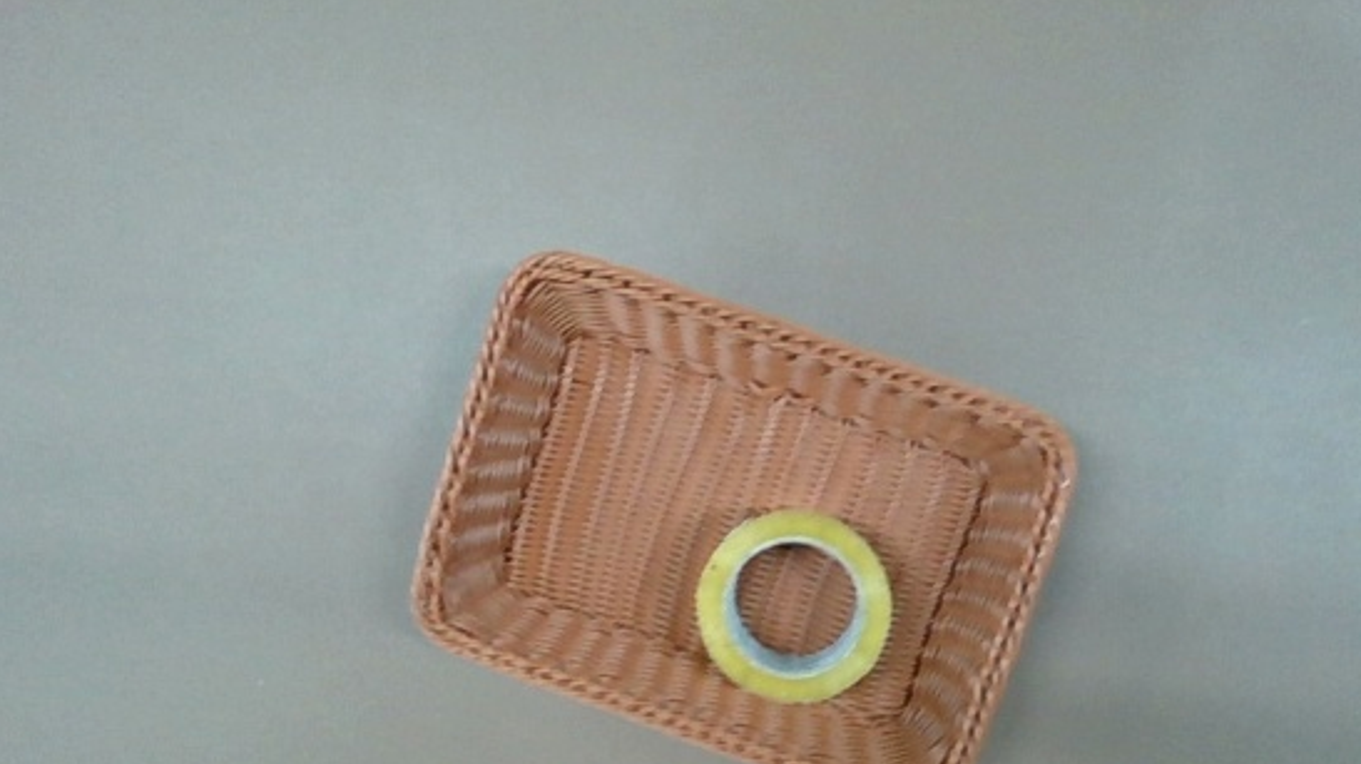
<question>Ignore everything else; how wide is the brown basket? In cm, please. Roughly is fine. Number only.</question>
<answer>24</answer>
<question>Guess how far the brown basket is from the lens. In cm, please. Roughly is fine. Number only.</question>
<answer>62</answer>
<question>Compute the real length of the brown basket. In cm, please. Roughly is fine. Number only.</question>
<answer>34</answer>
